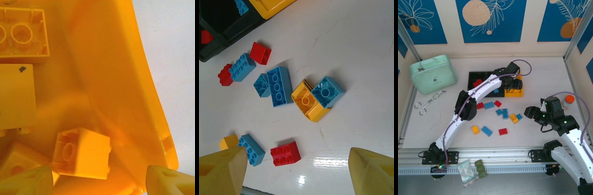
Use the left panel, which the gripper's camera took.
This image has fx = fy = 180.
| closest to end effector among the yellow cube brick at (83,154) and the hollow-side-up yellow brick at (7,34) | yellow cube brick |
